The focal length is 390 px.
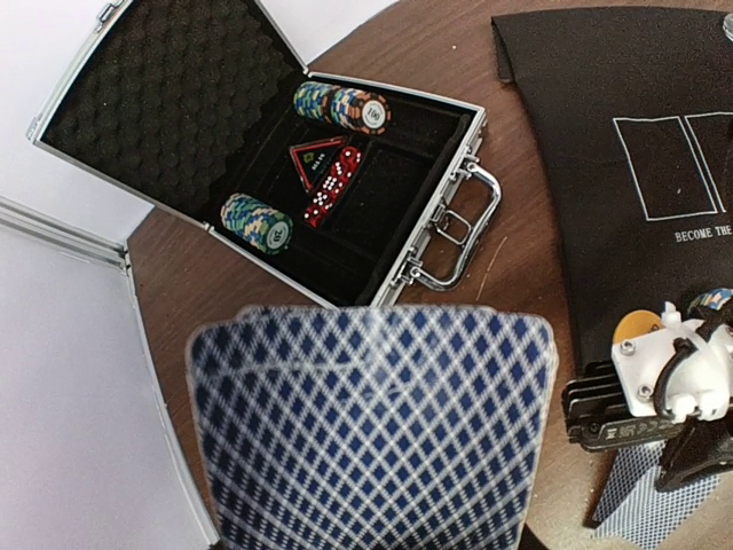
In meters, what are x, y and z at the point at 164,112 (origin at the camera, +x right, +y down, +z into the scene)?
(-0.181, -0.147, 0.270)

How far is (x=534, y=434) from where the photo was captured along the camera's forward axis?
5.2 centimetres

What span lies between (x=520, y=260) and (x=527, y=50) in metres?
0.210

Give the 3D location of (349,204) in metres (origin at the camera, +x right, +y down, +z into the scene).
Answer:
(-0.025, -0.073, 0.341)

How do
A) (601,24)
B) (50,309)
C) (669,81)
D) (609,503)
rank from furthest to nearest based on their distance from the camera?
(50,309) → (601,24) → (669,81) → (609,503)

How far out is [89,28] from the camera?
25.3 cm

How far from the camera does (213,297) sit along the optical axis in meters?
0.386

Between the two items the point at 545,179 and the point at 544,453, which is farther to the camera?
the point at 545,179

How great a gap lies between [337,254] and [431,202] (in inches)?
3.70

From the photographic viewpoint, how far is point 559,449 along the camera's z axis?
23.6 cm

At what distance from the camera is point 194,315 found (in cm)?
39.2

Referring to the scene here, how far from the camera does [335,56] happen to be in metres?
0.414

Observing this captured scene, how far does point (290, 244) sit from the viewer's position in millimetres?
356

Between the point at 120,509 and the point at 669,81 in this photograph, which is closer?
the point at 669,81

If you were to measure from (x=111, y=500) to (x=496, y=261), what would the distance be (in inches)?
17.57

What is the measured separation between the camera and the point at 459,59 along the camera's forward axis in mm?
347

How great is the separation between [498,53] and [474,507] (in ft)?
1.275

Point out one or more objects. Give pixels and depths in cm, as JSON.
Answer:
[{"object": "open metal case", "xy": [160, 103], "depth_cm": 26.3}, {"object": "checked card", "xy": [372, 430], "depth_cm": 5.4}]
